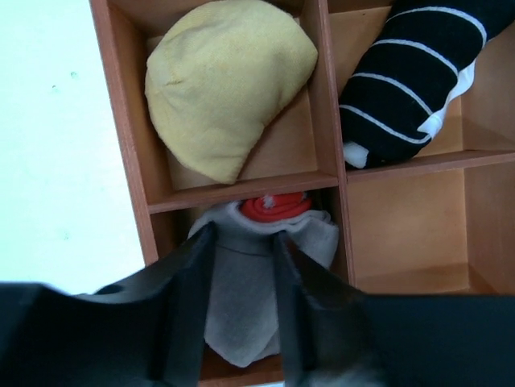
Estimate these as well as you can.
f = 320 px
<question>If the wooden box located at 426,223 were nudged away from the picture's centre line, which way would it travel, right or left?</question>
<answer>right</answer>
<question>The striped sock located at 417,66 should sit in the middle of the final image. Trimming is not allowed, only adding canvas: which side, right or left?</question>
<answer>right</answer>
<question>For the slowest grab of the striped sock located at 417,66, should the gripper parked at the left or right edge of the picture be used?</question>
<answer>left</answer>
